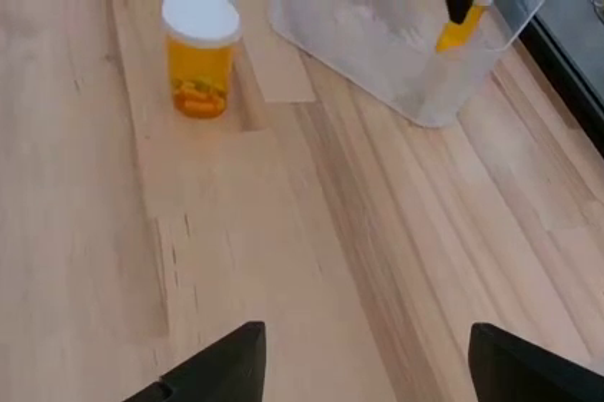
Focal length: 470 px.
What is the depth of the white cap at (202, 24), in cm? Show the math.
Physical size ≈ 4.3 cm
Opposite edges: (165, 24), (239, 24)
Size in the image = 239 - 165 = 74 px
Distance = focal length × physical size / size in the image = 470 × 4.3 / 74 = 27.3 cm
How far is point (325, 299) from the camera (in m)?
0.276
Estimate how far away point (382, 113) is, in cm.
37.0
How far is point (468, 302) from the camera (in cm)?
30.1
